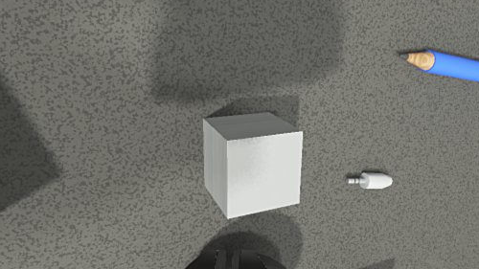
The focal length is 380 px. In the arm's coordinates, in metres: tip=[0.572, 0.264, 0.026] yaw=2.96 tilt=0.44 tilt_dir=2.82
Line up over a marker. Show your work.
Marker: pixel (466, 69)
Where the gripper would land: (162, 141)
Offset right in the image ≈ 0.201 m
Offset up in the image ≈ 0.027 m
Image right, in the arm's axes = (cos(yaw), sin(yaw)) = (cos(2.96), sin(2.96)) = (-0.984, 0.181)
Image up, in the arm's axes = (-sin(yaw), cos(yaw)) = (-0.181, -0.984)
Move = offset right × image right + offset up × image up = 0.201 × (-0.984, 0.181) + 0.027 × (-0.181, -0.984) = (-0.203, 0.010) m
Goal = tip + move = (0.572, 0.264) + (-0.203, 0.010) = (0.369, 0.274) m
Length of the move = √((-0.203)² + 0.010²) = 0.203 m
Lined up before moving (within 0.02 m)? 0.203 ≥ 0.02, so no
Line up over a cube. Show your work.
Cube: pixel (252, 163)
Where the gripper would land: (162, 141)
Offset right in the image ≈ 0.033 m
Offset up in the image ≈ -0.003 m
Image right, in the arm's axes = (cos(yaw), sin(yaw)) = (cos(2.96), sin(2.96)) = (-0.984, 0.181)
Image up, in the arm's axes = (-sin(yaw), cos(yaw)) = (-0.181, -0.984)
Move = offset right × image right + offset up × image up = 0.033 × (-0.984, 0.181) + (-0.003) × (-0.181, -0.984) = (-0.032, 0.009) m
Goal = tip + move = (0.572, 0.264) + (-0.032, 0.009) = (0.540, 0.273) m
Length of the move = √((-0.032)² + 0.009²) = 0.033 m
Lined up before moving (within 0.02 m)? 0.033 ≥ 0.02, so no
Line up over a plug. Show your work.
Plug: pixel (372, 180)
Where the gripper would land: (162, 141)
Offset right in the image ≈ 0.131 m
Offset up in the image ≈ -0.044 m
Image right, in the arm's axes = (cos(yaw), sin(yaw)) = (cos(2.96), sin(2.96)) = (-0.984, 0.181)
Image up, in the arm's axes = (-sin(yaw), cos(yaw)) = (-0.181, -0.984)
Move = offset right × image right + offset up × image up = 0.131 × (-0.984, 0.181) + (-0.044) × (-0.181, -0.984) = (-0.121, 0.067) m
Goal = tip + move = (0.572, 0.264) + (-0.121, 0.067) = (0.451, 0.331) m
Length of the move = √((-0.121)² + 0.067²) = 0.138 m
Lined up before moving (within 0.02 m)? 0.138 ≥ 0.02, so no
